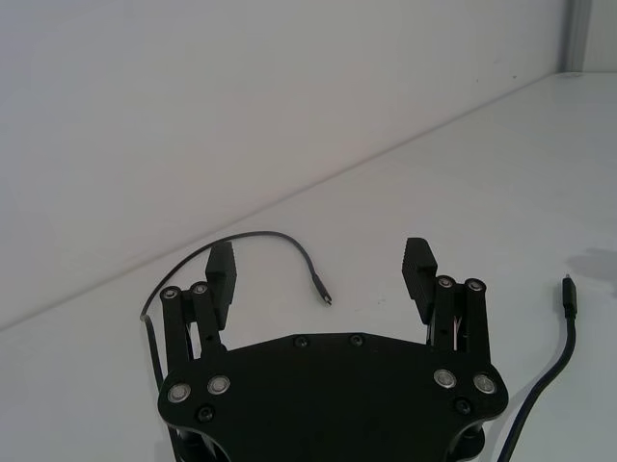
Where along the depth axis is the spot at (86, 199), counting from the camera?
~39.9 cm

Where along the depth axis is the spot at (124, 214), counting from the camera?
~42.7 cm

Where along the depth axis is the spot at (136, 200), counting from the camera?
~42.9 cm

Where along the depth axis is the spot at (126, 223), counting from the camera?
~43.2 cm

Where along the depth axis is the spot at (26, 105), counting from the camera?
~34.4 cm

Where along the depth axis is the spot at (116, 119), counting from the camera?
~39.0 cm

